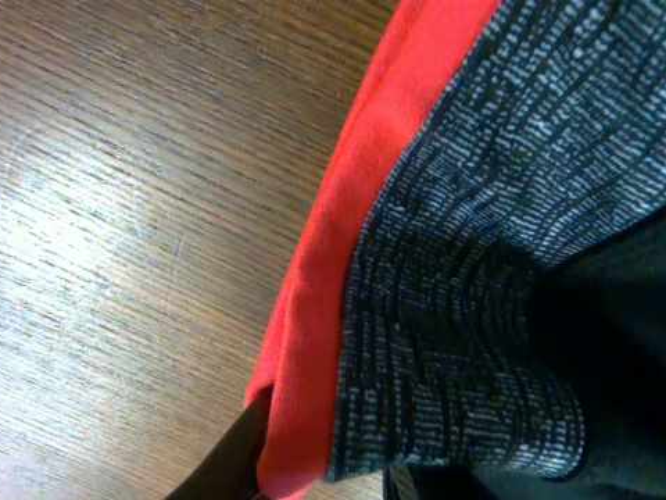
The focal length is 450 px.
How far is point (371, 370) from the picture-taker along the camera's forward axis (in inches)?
2.87

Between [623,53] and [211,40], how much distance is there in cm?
7.0

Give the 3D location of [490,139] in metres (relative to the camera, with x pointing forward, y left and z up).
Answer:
(0.073, -0.025, 0.018)

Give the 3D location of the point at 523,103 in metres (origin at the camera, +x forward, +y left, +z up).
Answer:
(0.070, -0.030, 0.023)

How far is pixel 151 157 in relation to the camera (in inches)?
3.84

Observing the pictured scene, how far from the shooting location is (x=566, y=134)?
72 millimetres

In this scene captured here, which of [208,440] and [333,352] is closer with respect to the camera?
[333,352]

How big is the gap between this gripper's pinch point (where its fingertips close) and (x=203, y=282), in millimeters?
43

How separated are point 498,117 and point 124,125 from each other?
0.075 m

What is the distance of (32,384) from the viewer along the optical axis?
13.7cm

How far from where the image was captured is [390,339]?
77 mm

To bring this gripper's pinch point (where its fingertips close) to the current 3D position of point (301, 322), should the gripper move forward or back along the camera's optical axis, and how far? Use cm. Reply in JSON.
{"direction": "back", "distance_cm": 2.0}

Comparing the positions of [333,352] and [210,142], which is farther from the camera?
[210,142]

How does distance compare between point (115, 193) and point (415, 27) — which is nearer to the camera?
point (415, 27)

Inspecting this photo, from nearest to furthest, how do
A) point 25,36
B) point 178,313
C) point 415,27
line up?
point 415,27 → point 25,36 → point 178,313

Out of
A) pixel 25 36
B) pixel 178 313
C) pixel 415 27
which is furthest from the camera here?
pixel 178 313

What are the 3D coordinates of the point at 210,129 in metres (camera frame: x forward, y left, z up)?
(0.092, 0.025, 0.025)

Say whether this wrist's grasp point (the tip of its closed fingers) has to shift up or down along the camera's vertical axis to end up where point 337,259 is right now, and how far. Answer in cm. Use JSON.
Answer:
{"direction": "up", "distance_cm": 3.2}

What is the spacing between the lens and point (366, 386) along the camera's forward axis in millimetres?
71

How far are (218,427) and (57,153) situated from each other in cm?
8.3

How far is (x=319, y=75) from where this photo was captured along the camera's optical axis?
3.29 inches

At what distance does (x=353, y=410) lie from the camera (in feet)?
0.227

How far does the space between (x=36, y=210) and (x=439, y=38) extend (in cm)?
10.1

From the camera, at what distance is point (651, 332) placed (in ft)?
0.286

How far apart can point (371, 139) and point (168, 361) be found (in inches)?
3.33

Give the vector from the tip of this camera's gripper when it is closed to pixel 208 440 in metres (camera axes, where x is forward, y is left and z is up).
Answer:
(0.036, 0.036, -0.022)

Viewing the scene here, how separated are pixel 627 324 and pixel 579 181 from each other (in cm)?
3.3
